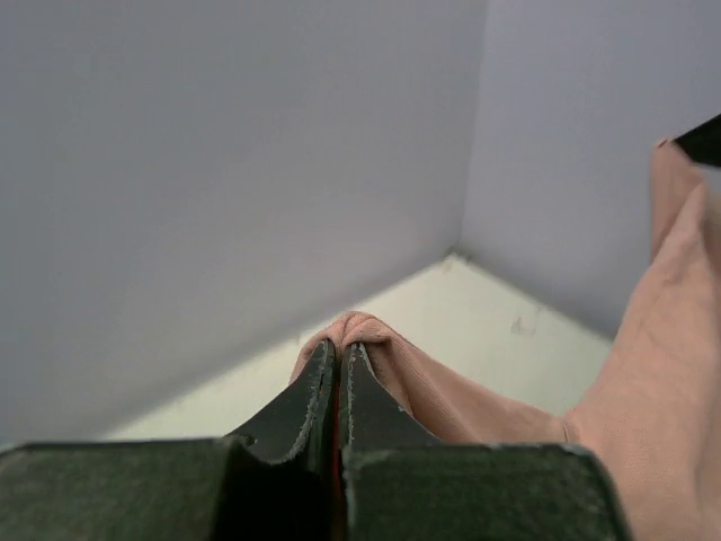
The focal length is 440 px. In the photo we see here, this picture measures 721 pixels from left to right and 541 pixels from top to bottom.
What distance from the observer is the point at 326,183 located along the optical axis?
0.753 meters

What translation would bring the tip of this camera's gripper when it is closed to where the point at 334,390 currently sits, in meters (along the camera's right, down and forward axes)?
(0.000, 0.003, -0.046)

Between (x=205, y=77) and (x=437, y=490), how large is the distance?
2.034 ft

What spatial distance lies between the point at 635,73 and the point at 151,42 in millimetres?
689

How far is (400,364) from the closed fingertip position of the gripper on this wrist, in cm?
2.1

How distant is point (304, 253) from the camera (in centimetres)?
79.4

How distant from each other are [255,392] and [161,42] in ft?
1.719

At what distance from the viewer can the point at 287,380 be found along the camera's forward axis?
2.482ft

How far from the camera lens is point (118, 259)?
58.6 cm

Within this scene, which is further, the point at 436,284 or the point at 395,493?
the point at 436,284

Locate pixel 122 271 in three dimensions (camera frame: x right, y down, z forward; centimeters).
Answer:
(-33.6, -0.4, 59.6)

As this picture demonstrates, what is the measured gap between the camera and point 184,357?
726mm

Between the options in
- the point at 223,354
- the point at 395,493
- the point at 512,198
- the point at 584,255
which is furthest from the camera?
the point at 512,198

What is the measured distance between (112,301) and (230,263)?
175 millimetres

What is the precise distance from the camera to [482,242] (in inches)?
41.66

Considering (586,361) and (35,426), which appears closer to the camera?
(35,426)

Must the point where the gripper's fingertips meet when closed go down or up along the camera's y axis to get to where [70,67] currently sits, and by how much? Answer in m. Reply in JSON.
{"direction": "up", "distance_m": 0.245}

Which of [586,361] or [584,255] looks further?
[584,255]

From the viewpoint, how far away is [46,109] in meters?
0.465

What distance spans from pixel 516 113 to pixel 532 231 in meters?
0.244

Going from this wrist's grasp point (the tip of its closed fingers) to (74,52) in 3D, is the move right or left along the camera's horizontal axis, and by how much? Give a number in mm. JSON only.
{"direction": "left", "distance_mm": 301}

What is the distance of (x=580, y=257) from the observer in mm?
866

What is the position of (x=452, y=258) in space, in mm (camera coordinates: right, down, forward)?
(200, -37, 1042)

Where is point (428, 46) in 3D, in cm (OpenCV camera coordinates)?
(10.6, -39.7, 76.2)

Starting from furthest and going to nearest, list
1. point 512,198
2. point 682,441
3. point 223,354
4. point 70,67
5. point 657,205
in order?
point 512,198 → point 223,354 → point 70,67 → point 657,205 → point 682,441

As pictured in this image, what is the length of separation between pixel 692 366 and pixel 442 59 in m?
0.703

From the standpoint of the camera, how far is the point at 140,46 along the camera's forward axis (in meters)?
0.492
